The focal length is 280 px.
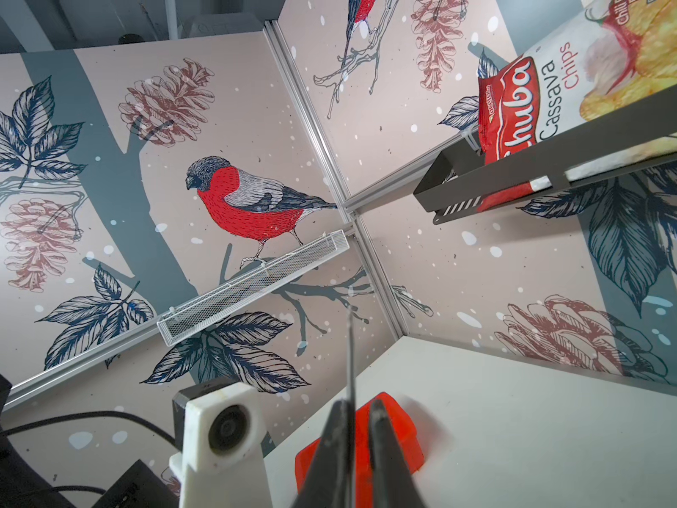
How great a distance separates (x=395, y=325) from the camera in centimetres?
91.6

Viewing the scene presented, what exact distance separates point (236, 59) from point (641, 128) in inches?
34.41

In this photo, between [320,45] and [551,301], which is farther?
[320,45]

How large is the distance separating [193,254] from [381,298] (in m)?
0.543

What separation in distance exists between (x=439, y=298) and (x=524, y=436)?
358mm

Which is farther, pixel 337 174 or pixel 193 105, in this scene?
pixel 337 174

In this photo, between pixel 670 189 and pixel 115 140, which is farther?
pixel 115 140

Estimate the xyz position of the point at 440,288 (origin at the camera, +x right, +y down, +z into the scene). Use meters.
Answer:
(0.266, 0.083, 0.717)

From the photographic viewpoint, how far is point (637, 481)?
0.973ft

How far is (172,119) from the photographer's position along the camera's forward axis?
714 millimetres

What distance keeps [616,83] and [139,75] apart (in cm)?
87.8

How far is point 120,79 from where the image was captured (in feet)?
2.220

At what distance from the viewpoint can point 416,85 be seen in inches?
21.75

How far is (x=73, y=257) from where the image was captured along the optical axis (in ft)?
2.029

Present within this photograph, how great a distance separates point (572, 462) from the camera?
1.135 ft

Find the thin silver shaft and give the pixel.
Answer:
(350, 352)

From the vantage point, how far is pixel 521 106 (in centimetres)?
32.4

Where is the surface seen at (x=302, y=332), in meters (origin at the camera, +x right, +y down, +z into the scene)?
(-0.096, 0.203, 0.804)
